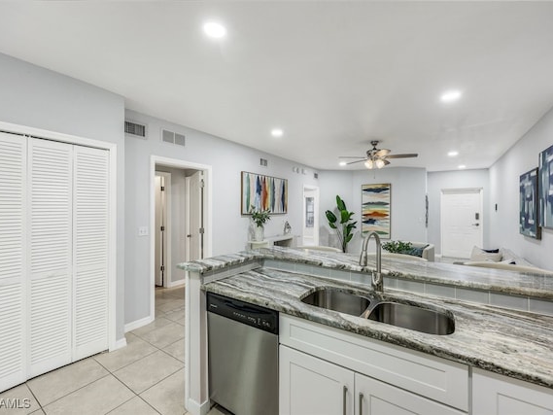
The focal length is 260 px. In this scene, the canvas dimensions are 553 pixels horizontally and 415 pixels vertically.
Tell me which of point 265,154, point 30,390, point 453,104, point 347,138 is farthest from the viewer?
point 265,154

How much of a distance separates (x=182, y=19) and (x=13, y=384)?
9.73ft

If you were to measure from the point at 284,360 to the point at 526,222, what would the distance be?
4056 millimetres

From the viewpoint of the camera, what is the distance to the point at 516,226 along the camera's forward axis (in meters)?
4.27

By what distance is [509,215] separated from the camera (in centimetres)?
475

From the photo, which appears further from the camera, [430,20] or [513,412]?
[430,20]

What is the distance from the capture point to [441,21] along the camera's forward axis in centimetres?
162

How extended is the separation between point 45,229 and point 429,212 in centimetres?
887

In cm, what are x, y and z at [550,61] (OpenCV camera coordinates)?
(212, -113, 205)

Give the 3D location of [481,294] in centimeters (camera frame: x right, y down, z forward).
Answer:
(114, 49, 146)

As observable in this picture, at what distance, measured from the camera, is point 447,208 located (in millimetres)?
7912

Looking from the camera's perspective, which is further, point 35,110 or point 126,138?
point 126,138

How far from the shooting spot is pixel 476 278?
5.09 feet

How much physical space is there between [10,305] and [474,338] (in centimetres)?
304

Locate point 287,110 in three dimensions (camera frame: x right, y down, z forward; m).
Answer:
(0.12, -1.16, 3.11)

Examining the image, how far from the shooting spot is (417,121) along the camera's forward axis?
11.3ft

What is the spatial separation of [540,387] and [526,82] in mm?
2634

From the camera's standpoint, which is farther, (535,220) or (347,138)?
(347,138)

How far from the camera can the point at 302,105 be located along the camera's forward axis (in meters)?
2.96

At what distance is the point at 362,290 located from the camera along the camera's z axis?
5.55 feet

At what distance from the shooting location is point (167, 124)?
11.4 feet

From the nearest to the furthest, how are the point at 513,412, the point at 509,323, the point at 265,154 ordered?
1. the point at 513,412
2. the point at 509,323
3. the point at 265,154

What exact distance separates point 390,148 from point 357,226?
3326mm
